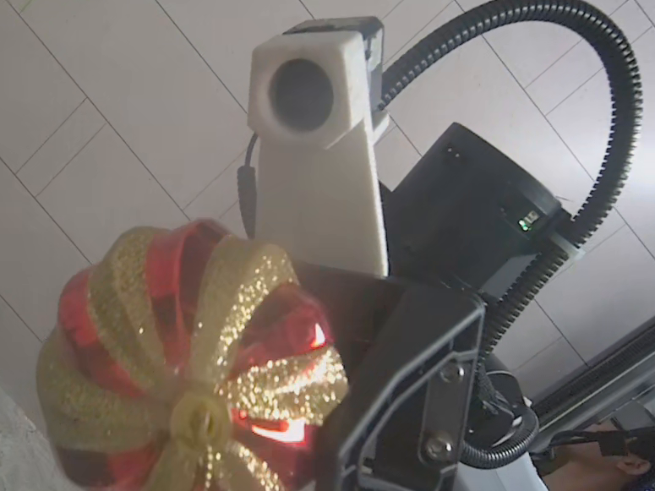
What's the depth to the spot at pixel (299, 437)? ~5.1 in
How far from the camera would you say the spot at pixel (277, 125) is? ~8.2 in
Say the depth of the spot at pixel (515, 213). ~11.3 in
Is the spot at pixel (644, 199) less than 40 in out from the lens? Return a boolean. true
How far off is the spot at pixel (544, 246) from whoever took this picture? ~11.8 in
